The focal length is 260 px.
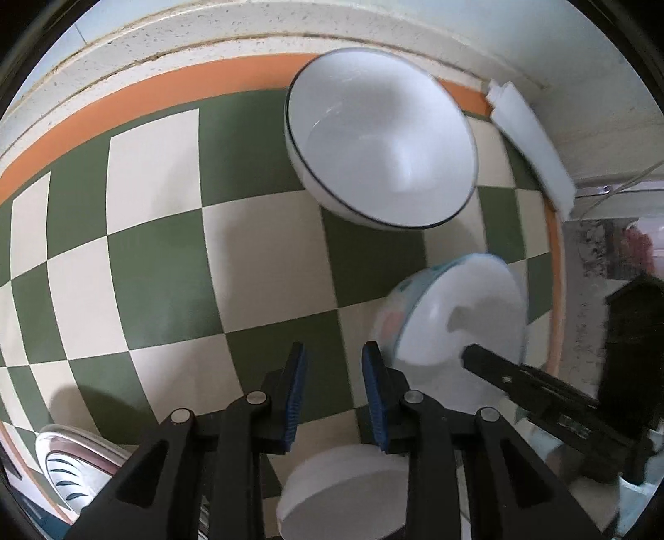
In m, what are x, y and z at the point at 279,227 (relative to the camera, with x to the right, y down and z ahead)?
(-0.034, -0.033, 0.153)

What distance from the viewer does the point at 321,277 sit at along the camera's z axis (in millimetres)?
162

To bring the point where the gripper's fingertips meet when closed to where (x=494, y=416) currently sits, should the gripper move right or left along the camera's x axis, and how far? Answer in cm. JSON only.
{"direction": "right", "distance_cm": 5.0}

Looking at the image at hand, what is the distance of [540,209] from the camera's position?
0.773ft

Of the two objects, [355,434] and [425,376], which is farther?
[355,434]

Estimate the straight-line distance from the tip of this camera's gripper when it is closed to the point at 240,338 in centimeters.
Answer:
6.1

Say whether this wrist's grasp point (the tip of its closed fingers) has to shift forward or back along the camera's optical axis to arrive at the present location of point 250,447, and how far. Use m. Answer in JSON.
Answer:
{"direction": "back", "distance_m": 0.077}

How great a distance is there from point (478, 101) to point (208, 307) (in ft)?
1.08

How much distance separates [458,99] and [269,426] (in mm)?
304

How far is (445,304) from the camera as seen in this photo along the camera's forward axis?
145mm

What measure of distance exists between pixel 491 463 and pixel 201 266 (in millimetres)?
165

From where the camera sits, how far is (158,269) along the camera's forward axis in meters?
0.13

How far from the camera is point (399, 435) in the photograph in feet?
0.21

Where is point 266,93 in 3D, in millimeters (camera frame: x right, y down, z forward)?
(-48, -135, 142)

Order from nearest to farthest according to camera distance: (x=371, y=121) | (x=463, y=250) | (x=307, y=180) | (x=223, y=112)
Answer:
(x=307, y=180) → (x=223, y=112) → (x=371, y=121) → (x=463, y=250)

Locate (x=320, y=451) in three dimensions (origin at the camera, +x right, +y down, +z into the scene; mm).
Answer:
(-10, 135, 170)

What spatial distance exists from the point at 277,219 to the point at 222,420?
0.392 feet

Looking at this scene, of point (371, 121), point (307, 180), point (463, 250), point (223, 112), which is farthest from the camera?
point (463, 250)

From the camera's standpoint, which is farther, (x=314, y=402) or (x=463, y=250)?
(x=463, y=250)

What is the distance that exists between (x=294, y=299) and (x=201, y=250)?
67 mm

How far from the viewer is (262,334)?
0.504 ft

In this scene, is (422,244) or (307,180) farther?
(422,244)

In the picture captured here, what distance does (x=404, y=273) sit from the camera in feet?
0.59

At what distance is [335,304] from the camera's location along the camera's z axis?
0.17 meters

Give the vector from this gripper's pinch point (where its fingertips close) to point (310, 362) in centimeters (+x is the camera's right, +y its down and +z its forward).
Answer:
(-1.5, 1.8, 3.3)

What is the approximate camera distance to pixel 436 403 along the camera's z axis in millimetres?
71
